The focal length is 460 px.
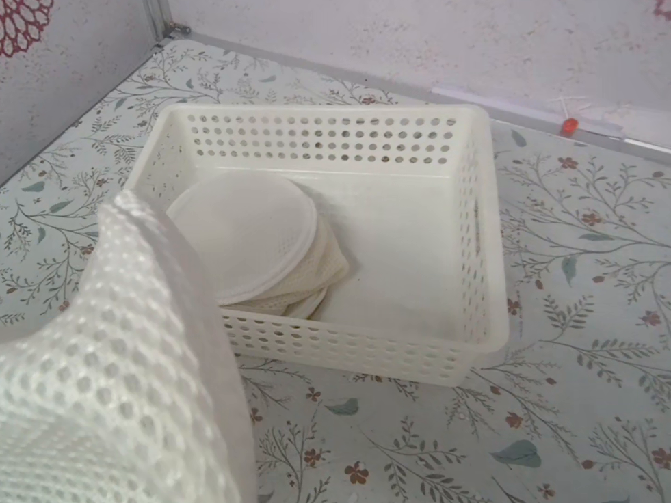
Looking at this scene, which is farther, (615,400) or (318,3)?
(318,3)

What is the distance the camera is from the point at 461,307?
435 mm

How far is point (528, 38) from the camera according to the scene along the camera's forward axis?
60.1 centimetres

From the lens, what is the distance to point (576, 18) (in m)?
0.571

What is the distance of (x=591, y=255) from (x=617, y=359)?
102 mm

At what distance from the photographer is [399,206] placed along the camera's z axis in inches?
20.74

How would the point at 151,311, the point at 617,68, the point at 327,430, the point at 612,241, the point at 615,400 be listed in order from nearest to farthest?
the point at 151,311, the point at 327,430, the point at 615,400, the point at 612,241, the point at 617,68

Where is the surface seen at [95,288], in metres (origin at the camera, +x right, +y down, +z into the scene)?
(-0.052, 0.007, 0.091)

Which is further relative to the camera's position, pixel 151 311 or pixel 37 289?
pixel 37 289

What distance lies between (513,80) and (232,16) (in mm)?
425

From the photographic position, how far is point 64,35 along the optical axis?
65.9 cm

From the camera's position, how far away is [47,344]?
0.087 meters

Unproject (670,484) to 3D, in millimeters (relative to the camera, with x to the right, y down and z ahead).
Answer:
(230, 156, 371)

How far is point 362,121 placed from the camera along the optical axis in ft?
1.680

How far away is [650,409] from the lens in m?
0.405

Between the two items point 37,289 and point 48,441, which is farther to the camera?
point 37,289

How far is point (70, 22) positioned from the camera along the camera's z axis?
664mm

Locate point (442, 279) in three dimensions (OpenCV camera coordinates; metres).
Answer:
(0.096, 0.026, 0.471)

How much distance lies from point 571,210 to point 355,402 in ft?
0.972

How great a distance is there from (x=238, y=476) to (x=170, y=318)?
3.1 centimetres

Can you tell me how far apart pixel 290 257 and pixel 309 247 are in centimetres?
2.5

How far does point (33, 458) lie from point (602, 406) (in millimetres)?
419

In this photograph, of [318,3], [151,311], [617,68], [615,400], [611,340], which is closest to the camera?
[151,311]
